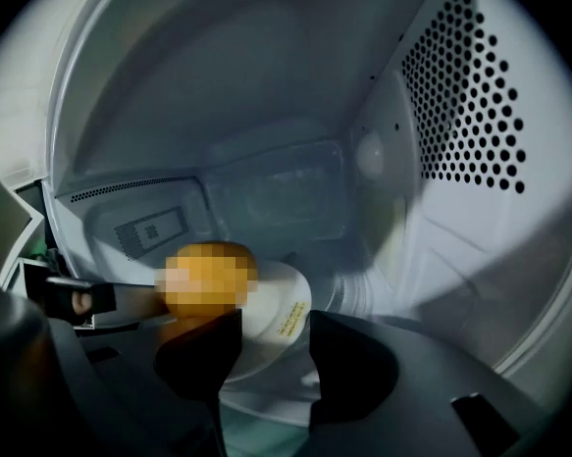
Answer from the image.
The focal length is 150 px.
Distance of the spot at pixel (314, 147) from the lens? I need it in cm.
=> Maybe 22.2 cm.
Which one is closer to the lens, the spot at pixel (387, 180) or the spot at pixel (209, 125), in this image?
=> The spot at pixel (387, 180) sits closer.
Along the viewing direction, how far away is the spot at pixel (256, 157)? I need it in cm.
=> Maybe 24.9 cm.
